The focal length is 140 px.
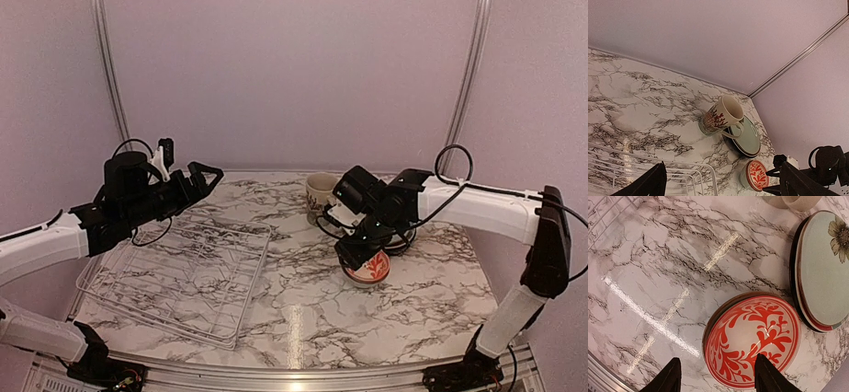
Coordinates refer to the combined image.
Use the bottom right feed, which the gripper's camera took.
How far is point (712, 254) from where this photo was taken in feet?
0.634

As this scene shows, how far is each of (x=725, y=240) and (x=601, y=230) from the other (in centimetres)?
21.2

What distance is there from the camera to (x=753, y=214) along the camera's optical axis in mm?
193

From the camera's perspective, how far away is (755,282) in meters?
0.204

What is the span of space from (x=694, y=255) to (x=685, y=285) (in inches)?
1.74

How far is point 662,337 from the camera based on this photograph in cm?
19.9

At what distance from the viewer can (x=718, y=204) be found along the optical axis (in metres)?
0.186

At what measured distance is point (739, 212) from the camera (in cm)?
19.0

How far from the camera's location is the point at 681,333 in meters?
0.201

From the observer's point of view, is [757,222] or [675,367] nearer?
[675,367]

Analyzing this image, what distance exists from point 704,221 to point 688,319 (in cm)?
14.3

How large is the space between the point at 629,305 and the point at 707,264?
5.33 inches

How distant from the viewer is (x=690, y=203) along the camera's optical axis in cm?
18.1

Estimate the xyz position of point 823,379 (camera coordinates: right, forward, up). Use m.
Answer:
(0.306, 0.261, -0.243)

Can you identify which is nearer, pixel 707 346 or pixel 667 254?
pixel 707 346

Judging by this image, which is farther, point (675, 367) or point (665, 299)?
point (665, 299)

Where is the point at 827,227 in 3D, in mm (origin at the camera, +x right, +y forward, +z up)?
(190, 168, 111)

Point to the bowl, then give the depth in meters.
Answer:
(751, 339), 0.182 meters

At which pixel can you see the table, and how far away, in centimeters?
[649,277], 18.7 centimeters
